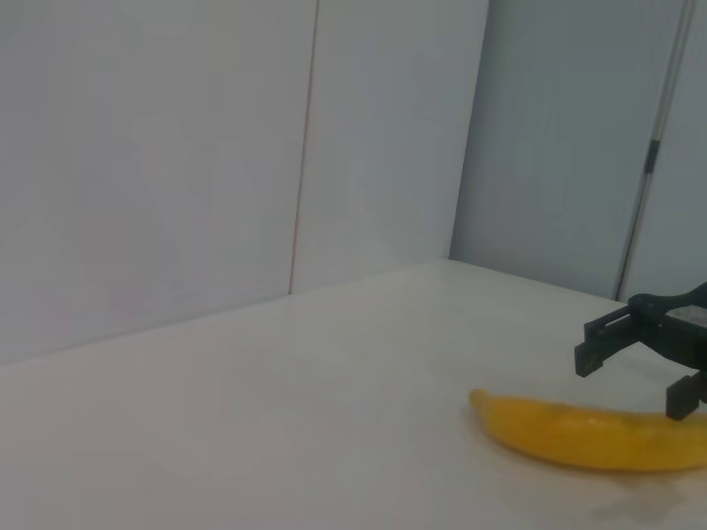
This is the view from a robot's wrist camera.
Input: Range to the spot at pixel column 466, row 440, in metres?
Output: 0.457 metres.
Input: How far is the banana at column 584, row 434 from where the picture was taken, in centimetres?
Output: 43.5 centimetres.
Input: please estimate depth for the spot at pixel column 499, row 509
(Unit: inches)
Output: 15.0 inches.
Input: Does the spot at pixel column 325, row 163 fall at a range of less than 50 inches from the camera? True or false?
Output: True.
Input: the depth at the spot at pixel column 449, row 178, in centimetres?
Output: 93.7 centimetres.
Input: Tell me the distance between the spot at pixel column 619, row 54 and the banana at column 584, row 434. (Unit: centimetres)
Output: 58.8 centimetres.
